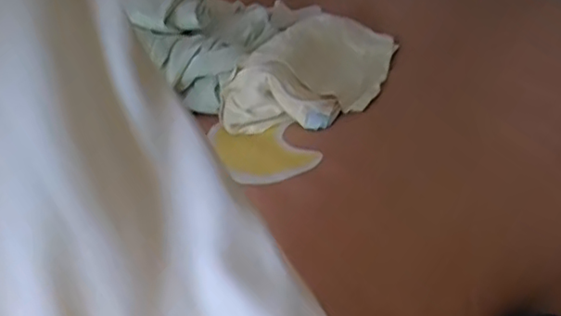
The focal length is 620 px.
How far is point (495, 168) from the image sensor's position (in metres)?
0.846

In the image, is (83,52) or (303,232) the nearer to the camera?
(83,52)

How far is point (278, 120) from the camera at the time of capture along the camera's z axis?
2.294 feet

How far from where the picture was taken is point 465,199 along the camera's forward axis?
2.969 ft

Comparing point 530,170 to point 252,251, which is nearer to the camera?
point 252,251

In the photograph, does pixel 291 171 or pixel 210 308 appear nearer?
pixel 210 308

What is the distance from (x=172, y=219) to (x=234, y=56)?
419 mm

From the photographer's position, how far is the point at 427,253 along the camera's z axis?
531 millimetres

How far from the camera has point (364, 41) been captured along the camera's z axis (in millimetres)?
791

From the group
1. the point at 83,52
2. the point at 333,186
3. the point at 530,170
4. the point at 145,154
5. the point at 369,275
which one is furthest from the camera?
the point at 530,170

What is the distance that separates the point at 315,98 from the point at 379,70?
114 millimetres

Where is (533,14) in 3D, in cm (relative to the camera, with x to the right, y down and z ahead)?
(37.8, -21.5, 92.1)

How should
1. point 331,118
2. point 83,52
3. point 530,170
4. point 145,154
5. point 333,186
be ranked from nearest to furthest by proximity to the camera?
point 83,52 → point 145,154 → point 333,186 → point 331,118 → point 530,170

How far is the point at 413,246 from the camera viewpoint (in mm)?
534

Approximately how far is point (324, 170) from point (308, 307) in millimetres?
274

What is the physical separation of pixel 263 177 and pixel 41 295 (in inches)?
13.46

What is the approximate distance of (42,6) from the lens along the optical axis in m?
0.268

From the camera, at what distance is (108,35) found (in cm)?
29.9

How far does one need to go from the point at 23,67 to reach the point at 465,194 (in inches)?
29.20

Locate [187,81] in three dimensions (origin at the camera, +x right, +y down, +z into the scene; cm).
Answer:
(-10.9, -9.0, 72.5)

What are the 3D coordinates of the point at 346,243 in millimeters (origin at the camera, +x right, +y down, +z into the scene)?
(58, 75, 541)

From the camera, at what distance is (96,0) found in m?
0.290

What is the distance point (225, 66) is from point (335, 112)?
5.52 inches
